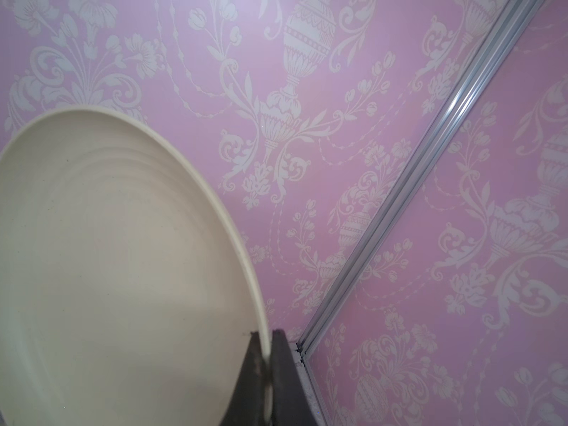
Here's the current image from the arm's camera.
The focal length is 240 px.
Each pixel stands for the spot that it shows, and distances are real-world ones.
> Straight-line distance, the spot at column 179, row 364 to the spot at column 361, row 339? Round it. Tell me briefly.
About 23 inches apart.
> The spot at column 117, row 237 is less than 7 inches from camera, true?
yes
> Which is closer: the spot at column 179, row 364, the spot at column 361, row 339? Answer in a sentence.
The spot at column 179, row 364 is closest.
